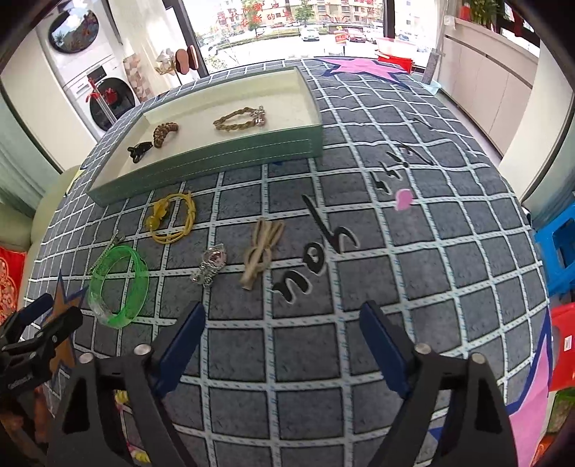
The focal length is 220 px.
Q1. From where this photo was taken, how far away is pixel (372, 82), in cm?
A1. 27.4

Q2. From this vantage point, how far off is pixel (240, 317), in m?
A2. 0.133

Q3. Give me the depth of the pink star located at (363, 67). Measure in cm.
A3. 31.9

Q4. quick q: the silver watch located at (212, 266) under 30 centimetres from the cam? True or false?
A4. True

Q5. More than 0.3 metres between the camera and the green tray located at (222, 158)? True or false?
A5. False

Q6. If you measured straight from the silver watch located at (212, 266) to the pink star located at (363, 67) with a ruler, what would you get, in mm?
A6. 468

